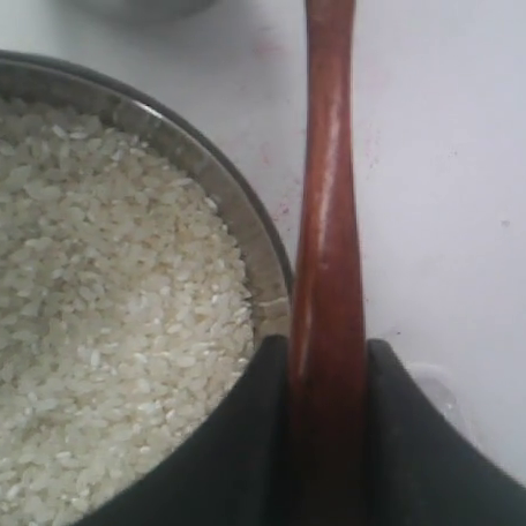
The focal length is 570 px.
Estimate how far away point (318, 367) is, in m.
0.10
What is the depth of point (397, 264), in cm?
24.2
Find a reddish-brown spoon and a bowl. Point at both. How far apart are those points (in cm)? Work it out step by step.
Reddish-brown spoon: at (327, 521), depth ≈ 8.7 cm
Bowl: at (30, 77), depth ≈ 13.0 cm
Difference across the image ≈ 10.5 cm
Depth difference = 13.0 − 8.7 = 4.3 cm
Total distance = √(difference across the image² + depth difference²) = √(10.5² + 4.3²) = 11.3 cm
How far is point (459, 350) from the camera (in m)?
0.26
